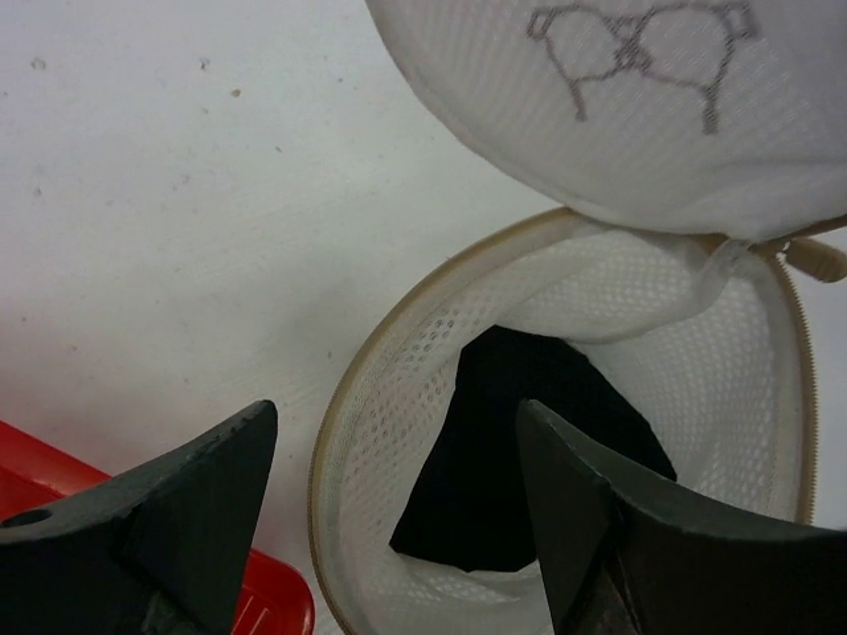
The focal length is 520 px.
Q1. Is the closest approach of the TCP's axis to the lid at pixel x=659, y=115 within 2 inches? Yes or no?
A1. No.

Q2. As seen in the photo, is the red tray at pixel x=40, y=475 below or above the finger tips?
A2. The red tray at pixel x=40, y=475 appears below the finger tips in the photo.

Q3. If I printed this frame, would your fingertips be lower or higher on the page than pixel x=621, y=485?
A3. The fingertips are higher in the frame.

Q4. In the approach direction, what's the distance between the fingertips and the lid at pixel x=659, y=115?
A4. 4.6 centimetres forward.

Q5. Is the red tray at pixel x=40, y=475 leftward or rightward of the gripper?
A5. It's left for the red tray at pixel x=40, y=475.

